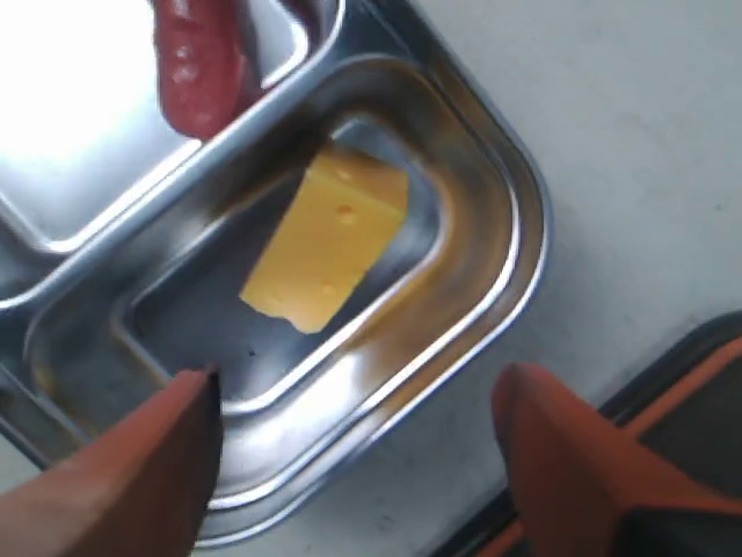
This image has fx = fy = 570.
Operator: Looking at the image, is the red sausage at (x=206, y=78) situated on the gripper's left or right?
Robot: It's left for the red sausage at (x=206, y=78).
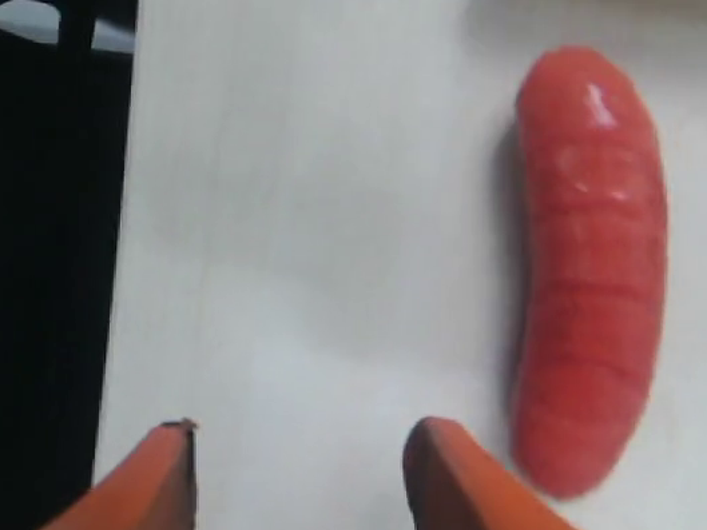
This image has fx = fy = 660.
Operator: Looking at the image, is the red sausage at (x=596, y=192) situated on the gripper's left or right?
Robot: It's right for the red sausage at (x=596, y=192).
